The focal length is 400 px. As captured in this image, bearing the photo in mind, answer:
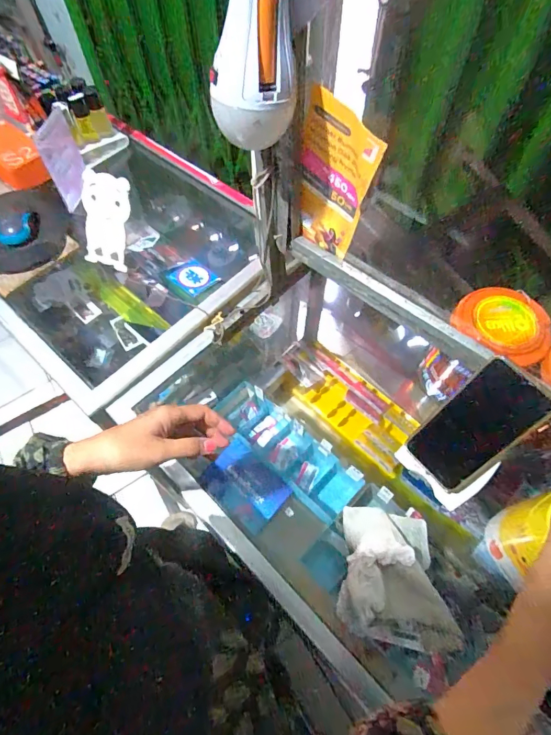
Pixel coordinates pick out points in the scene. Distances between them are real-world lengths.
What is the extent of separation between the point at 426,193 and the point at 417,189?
2.3 cm

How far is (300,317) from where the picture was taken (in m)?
1.035

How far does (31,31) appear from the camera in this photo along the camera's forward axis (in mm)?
1472

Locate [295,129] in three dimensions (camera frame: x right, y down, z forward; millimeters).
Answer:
(20, -248, 416)

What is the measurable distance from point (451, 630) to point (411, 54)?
3.240 feet

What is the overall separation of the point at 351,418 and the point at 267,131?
66.2 cm

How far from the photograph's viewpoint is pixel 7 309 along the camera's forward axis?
0.679 metres

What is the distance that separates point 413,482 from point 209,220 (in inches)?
35.38

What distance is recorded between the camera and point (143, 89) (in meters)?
1.505

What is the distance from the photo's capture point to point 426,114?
0.878 meters

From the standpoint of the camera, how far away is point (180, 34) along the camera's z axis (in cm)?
121.8

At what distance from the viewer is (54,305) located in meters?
0.876

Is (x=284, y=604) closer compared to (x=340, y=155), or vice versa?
(x=340, y=155)

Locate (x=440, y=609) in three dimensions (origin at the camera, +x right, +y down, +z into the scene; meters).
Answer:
(0.179, 0.264, 0.455)

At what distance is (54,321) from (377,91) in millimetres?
874

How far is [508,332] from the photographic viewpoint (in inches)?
18.67

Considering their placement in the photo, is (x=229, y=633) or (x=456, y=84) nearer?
(x=229, y=633)

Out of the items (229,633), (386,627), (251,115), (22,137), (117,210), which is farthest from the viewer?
(22,137)

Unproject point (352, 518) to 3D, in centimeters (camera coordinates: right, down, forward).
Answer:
(9.4, 18.4, 50.4)

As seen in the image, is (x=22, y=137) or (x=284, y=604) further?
(x=22, y=137)

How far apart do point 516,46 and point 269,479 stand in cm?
92.0

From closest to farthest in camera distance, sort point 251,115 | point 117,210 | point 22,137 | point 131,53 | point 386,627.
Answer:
point 251,115, point 386,627, point 117,210, point 22,137, point 131,53

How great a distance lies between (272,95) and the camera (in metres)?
0.341
